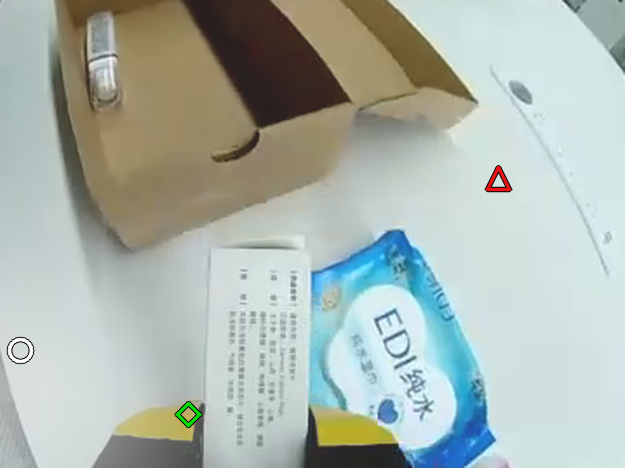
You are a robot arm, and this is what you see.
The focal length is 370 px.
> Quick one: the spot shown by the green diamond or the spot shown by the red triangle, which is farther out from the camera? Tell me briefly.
Farther: the spot shown by the red triangle
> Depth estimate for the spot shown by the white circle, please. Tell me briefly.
Somewhere near 0.188 metres.
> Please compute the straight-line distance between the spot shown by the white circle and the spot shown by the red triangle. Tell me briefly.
Around 0.439 metres.
